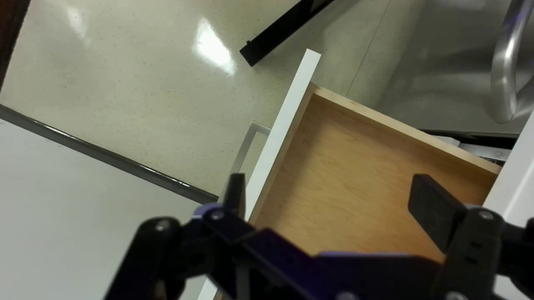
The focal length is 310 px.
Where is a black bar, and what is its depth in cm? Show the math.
Pixel: (275, 37)
Endpoints: (279, 17), (292, 33)
Size in pixels = sqrt((292 - 279)**2 + (33 - 17)**2) = 21 px
Real size ~ 7.2 cm
Distance from the camera = focal length * real size / size in pixels = 310 * 7.2 / 21 = 106.3 cm
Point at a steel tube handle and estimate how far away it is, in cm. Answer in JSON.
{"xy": [506, 71], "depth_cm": 41.7}
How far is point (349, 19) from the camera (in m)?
1.194
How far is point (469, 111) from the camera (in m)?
0.519
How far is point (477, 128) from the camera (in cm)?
47.7
